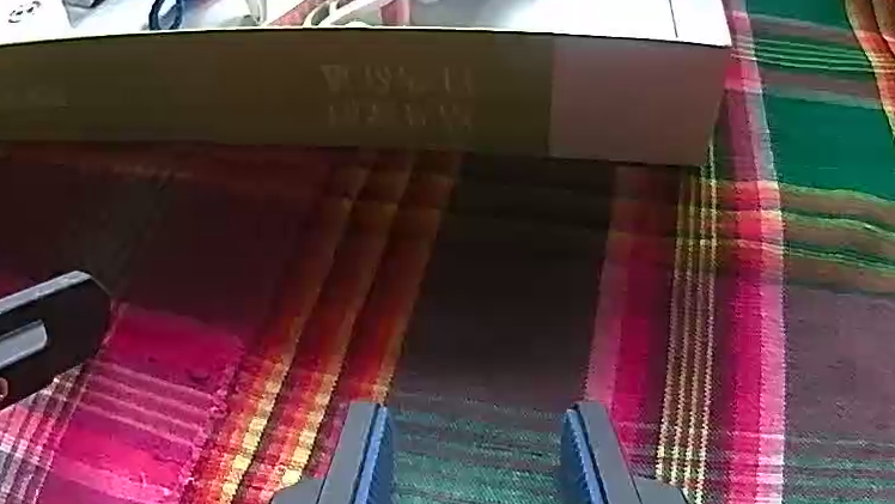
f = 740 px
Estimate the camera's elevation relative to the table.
12.2cm

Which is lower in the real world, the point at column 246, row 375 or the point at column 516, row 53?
the point at column 246, row 375

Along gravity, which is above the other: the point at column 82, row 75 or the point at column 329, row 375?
the point at column 82, row 75

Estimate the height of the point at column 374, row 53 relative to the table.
3.1cm

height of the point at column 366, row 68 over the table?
2.7cm

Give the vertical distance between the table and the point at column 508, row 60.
2.9cm

